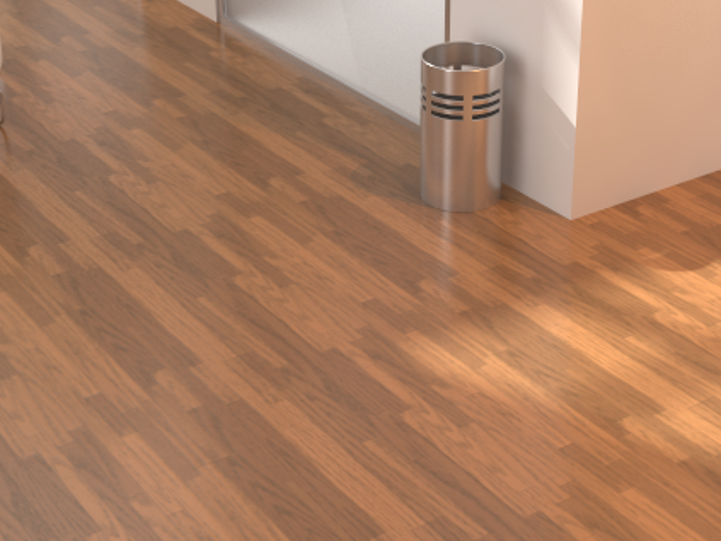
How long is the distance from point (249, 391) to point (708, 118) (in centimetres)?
180

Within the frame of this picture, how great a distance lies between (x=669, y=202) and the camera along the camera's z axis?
4.55 meters

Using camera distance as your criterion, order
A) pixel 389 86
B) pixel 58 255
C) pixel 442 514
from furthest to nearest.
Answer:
pixel 389 86
pixel 58 255
pixel 442 514

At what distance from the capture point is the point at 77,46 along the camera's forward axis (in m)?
5.79

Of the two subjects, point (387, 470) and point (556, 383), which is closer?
point (387, 470)

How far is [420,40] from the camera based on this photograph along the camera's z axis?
4.88 metres

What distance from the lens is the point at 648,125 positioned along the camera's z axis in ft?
14.7

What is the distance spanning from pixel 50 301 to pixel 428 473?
125 cm

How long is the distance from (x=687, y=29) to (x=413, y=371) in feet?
4.69

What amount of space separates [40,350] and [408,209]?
4.06 feet

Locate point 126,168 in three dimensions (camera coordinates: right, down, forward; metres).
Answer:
(-0.74, -0.33, 4.80)

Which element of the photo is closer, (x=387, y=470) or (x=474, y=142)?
(x=387, y=470)

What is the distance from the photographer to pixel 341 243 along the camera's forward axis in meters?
4.33

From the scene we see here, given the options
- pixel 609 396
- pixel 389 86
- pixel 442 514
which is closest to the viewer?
pixel 442 514

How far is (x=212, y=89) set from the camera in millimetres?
5384

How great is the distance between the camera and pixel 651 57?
437 centimetres

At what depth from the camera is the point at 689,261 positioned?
13.8 ft

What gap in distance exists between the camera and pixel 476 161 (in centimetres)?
442

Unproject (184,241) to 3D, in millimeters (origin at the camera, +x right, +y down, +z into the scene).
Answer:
(-506, -84, 4353)

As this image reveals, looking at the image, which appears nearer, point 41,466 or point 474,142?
point 41,466

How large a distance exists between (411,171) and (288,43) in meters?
1.09

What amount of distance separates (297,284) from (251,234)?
33 centimetres

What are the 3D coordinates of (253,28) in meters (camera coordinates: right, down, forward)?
(-0.42, -0.94, 5.82)
